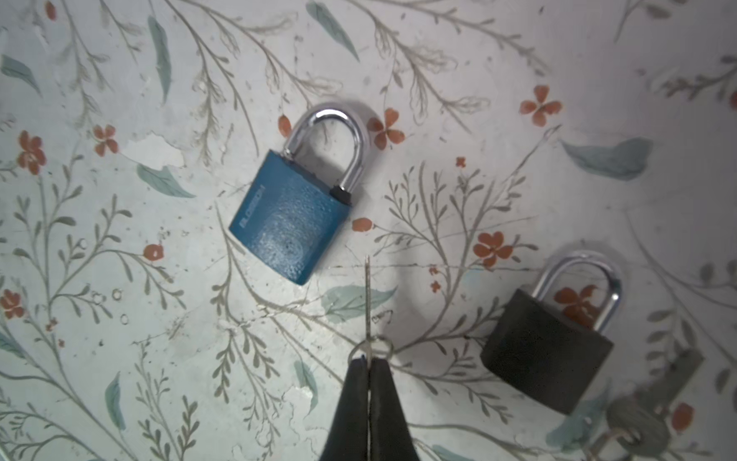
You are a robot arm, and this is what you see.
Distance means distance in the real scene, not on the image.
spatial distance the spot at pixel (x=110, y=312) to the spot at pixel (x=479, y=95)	8 in
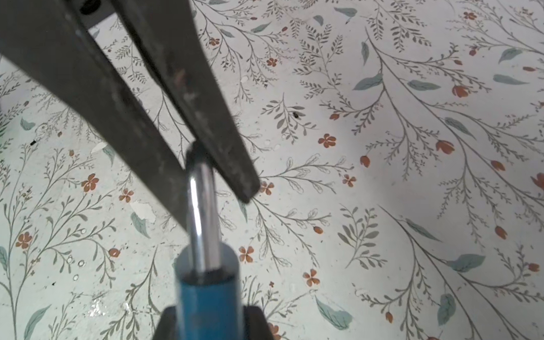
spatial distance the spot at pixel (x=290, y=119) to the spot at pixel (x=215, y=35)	7 in
